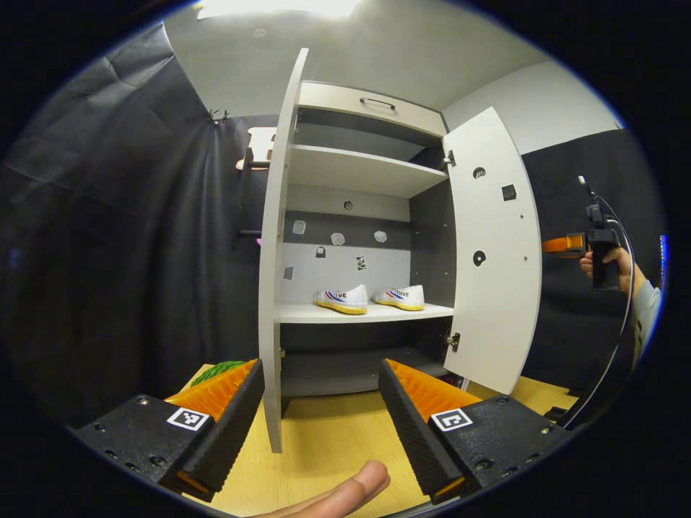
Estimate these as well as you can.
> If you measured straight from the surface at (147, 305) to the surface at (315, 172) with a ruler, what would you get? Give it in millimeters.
I'd say 708mm.
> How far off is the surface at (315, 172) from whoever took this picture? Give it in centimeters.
Somewhere near 60.5cm.
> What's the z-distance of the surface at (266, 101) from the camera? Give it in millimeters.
Close to 999mm.
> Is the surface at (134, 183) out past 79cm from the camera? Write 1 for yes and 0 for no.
0
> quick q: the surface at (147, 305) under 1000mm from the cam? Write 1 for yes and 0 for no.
1
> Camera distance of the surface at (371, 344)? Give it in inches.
31.0in, roughly.
